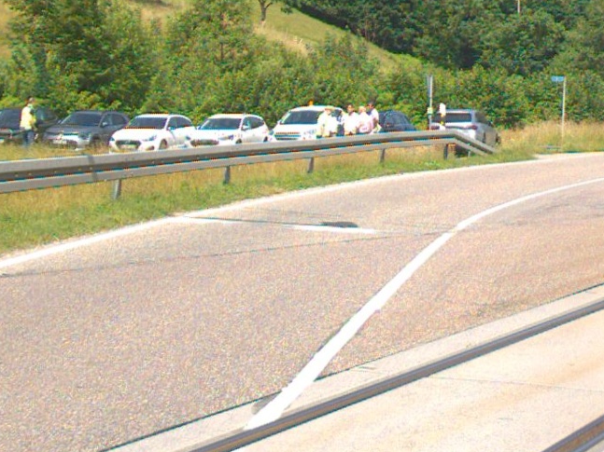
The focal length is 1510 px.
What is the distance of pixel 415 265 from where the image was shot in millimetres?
13292

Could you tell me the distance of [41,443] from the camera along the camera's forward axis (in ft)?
22.3

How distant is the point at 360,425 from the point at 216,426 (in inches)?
25.5

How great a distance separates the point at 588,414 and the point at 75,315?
14.0 ft

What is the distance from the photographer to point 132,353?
8763 millimetres

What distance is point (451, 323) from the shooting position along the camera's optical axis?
33.5 ft

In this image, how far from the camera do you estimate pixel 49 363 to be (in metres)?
8.49

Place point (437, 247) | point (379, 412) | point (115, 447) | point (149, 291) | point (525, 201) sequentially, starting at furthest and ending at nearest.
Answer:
point (525, 201)
point (437, 247)
point (149, 291)
point (379, 412)
point (115, 447)

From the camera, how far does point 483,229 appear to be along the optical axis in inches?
666

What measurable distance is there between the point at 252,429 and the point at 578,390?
173 centimetres

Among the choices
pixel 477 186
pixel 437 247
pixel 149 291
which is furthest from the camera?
pixel 477 186

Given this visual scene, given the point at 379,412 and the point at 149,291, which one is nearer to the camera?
the point at 379,412

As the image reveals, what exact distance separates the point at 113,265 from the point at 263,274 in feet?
4.29

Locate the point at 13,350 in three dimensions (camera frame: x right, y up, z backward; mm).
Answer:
(-1627, -669, -8966)

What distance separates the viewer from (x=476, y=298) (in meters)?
11.2

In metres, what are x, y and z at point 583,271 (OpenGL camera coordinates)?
(2.42, -0.39, -12.86)

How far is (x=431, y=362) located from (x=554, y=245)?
6.80 m

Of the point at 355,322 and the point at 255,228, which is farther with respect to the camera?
the point at 255,228

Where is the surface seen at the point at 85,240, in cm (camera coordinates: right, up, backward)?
(-200, -12, -1454)

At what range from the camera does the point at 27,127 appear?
48107 millimetres

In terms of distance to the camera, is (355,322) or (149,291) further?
(149,291)

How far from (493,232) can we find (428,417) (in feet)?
31.3

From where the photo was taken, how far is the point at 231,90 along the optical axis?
69723mm
